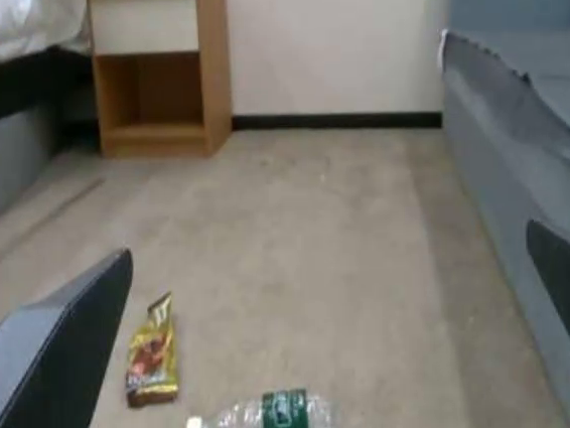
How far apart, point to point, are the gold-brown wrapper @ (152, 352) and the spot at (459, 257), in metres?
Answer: 0.609 metres.
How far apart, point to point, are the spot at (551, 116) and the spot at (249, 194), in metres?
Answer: 0.890 metres.
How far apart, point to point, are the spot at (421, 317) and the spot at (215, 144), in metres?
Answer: 1.063 metres.
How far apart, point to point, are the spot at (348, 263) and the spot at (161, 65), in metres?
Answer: 1.214 metres.
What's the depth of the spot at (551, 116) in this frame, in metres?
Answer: 0.603 metres.
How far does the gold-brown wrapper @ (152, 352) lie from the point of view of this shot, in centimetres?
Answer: 76.6 centimetres.
